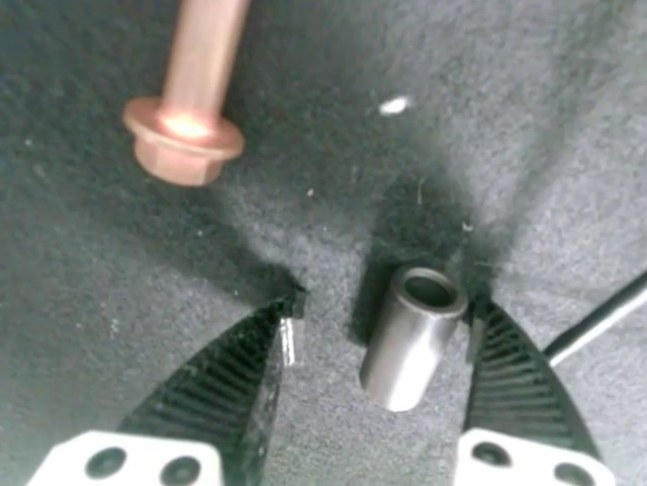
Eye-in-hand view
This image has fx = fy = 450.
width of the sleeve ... 20 millimeters
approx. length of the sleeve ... 44 millimeters
